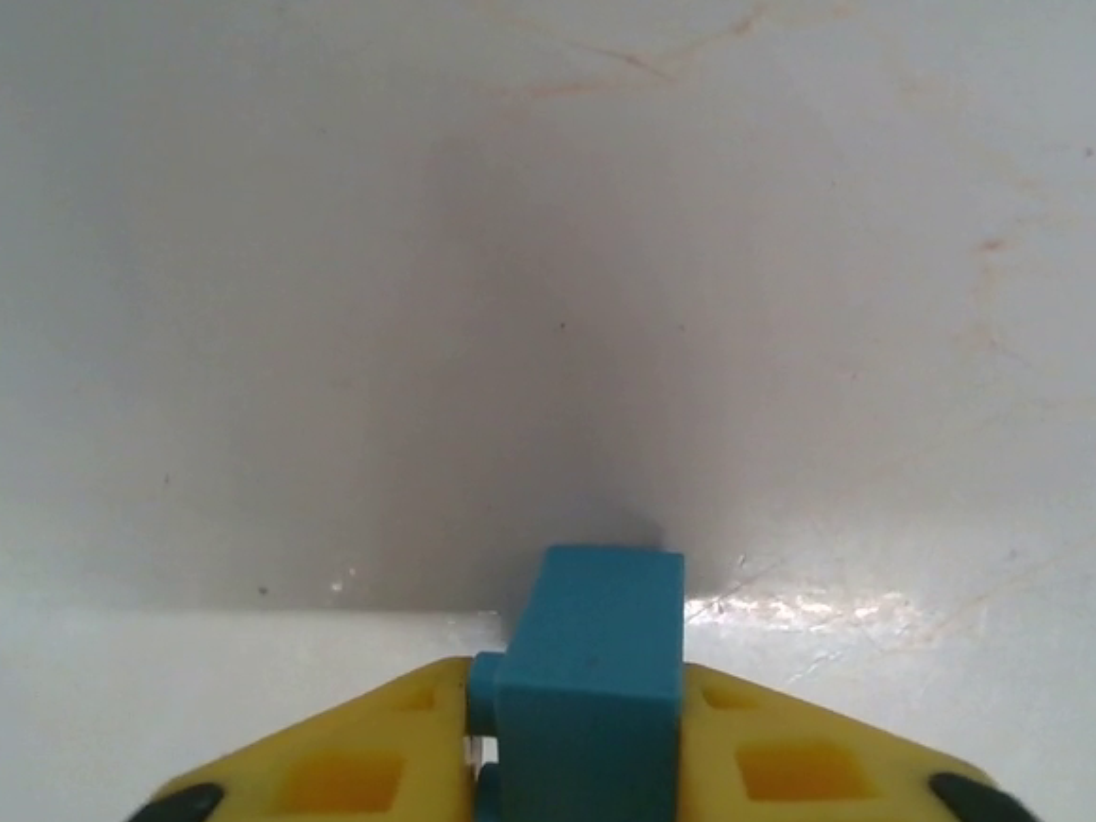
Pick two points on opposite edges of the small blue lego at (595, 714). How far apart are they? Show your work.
True size ≈ 2.3 cm
Opposite edges: (468, 711), (680, 716)
Apparent size = √((680 - 468)² + (716 - 711)²) = 212 px
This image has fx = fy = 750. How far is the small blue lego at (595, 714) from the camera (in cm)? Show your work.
Depth = focal length · true size / apparent size = 750 · 2.3 / 212 = 8.1 cm
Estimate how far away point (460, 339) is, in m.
0.097
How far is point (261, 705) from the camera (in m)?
0.112
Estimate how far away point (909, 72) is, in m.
0.089
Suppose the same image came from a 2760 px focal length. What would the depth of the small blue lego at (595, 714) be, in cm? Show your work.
Depth = focal length · true size / apparent size = 2760 · 2.3 / 212 = 29.9 cm
